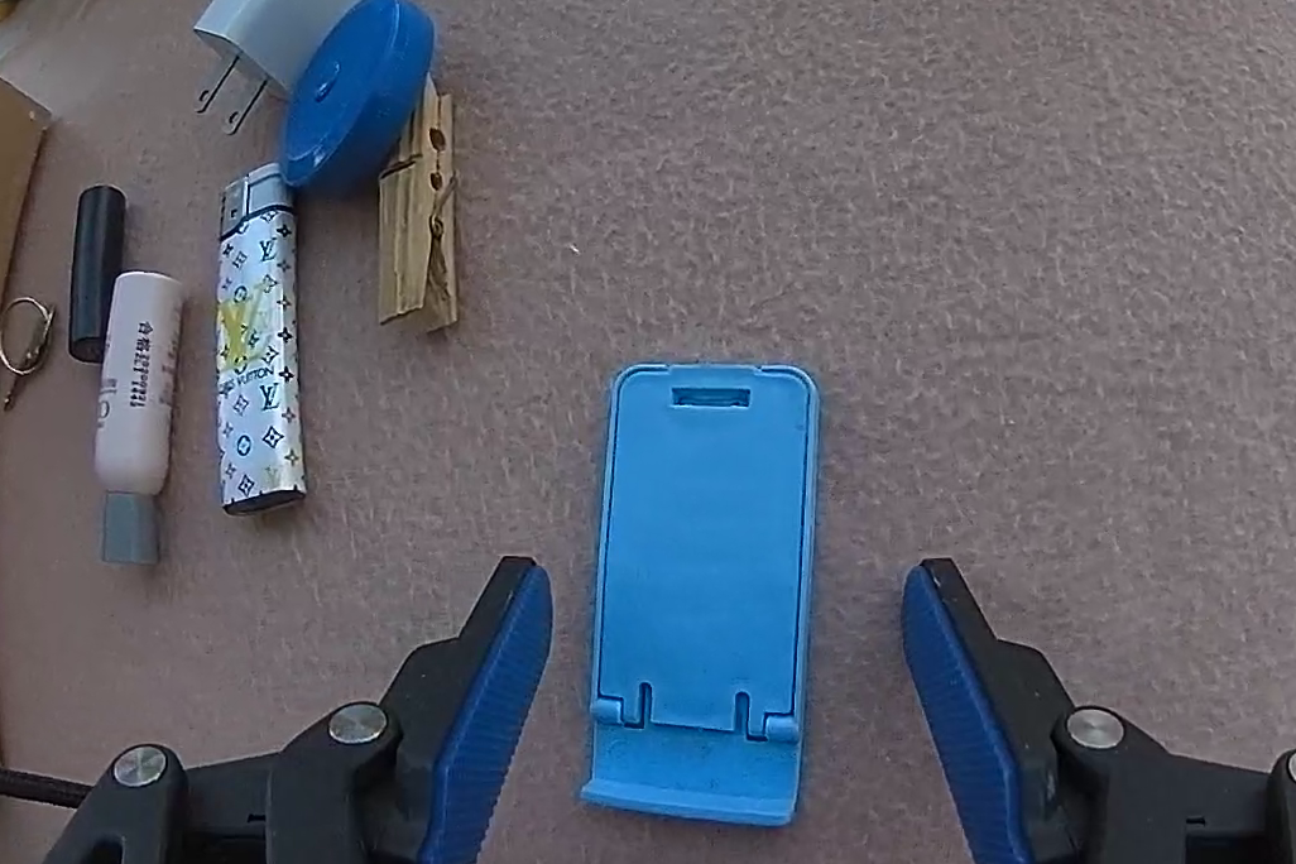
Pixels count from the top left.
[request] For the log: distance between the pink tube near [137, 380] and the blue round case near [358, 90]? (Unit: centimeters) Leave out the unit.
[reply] 8.8
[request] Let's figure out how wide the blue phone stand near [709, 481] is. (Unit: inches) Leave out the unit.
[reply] 1.5
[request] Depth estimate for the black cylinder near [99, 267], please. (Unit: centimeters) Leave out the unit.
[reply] 16.6
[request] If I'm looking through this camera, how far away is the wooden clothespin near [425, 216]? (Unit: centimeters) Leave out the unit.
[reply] 14.5
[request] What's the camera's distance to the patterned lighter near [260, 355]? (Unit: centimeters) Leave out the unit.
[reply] 14.8
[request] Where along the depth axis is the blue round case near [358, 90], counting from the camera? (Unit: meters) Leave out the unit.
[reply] 0.141
